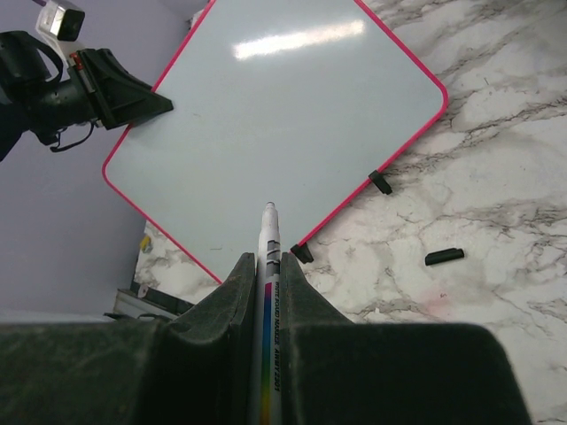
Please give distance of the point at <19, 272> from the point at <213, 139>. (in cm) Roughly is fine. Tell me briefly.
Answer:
Taking depth into account, the point at <19, 272> and the point at <213, 139> are 54 cm apart.
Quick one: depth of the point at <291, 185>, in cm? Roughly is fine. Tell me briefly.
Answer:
From the viewpoint of this photo, the point at <291, 185> is 47 cm away.
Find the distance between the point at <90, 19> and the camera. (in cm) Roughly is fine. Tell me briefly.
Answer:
The point at <90, 19> appears at a camera distance of 77 cm.
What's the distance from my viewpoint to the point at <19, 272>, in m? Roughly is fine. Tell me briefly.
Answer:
In camera coordinates, the point at <19, 272> has a depth of 0.70 m.
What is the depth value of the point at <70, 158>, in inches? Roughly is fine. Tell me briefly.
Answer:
Seen from the camera, the point at <70, 158> lies at a depth of 30 in.
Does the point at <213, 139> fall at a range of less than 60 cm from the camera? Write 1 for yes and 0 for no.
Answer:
1
